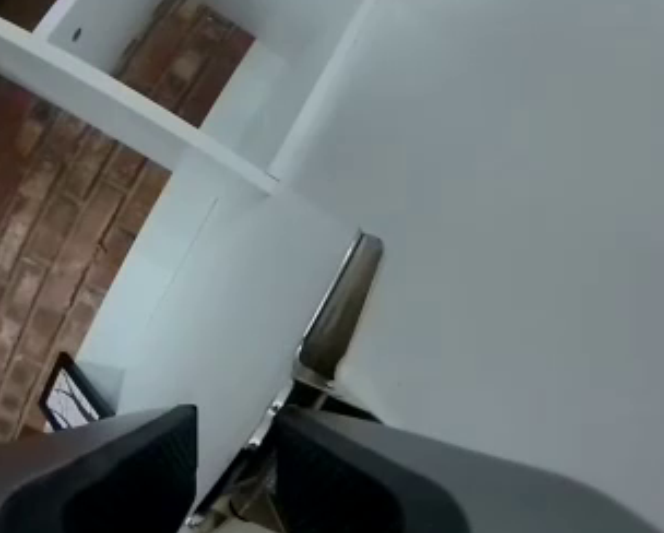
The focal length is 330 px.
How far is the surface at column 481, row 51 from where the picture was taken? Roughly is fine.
Approx. 17 centimetres.
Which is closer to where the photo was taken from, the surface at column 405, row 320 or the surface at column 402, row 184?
The surface at column 405, row 320.
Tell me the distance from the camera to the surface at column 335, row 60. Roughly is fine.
Approx. 31 centimetres.
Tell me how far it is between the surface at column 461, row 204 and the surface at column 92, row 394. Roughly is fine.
Approx. 50 centimetres.
